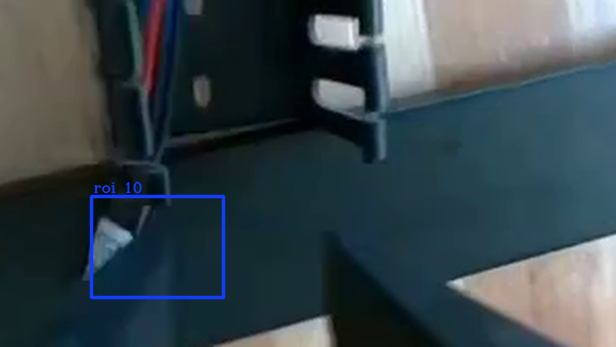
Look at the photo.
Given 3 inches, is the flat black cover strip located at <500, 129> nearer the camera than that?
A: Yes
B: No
B
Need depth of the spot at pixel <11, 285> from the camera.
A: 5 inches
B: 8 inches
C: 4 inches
A
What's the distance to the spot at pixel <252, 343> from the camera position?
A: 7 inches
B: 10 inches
A
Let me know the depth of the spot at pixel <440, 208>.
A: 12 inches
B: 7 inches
B
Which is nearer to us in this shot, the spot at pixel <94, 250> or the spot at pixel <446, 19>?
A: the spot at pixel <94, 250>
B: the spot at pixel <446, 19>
A
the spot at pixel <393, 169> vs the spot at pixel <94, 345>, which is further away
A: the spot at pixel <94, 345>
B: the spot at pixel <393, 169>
B
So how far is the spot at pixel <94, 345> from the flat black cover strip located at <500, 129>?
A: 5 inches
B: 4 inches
A
